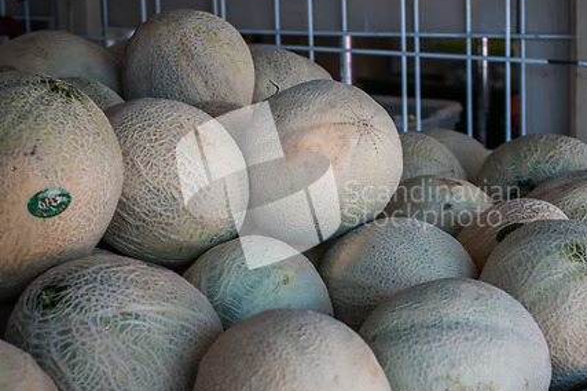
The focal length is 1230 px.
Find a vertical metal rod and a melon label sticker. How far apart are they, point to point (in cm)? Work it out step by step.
Vertical metal rod: at (507, 48), depth ≈ 155.7 cm
Melon label sticker: at (48, 203), depth ≈ 95.1 cm
Offset across the image ≈ 47.6 cm
Depth offset = 155.7 - 95.1 = 60.6 cm
Total distance = √(offset across the image² + depth offset²) = √(47.6² + 60.6²) = 77.1 cm
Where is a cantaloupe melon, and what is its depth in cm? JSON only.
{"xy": [579, 296], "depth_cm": 101.1}
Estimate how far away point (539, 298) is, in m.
1.018
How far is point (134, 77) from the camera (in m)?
1.301
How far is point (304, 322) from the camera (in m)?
0.894
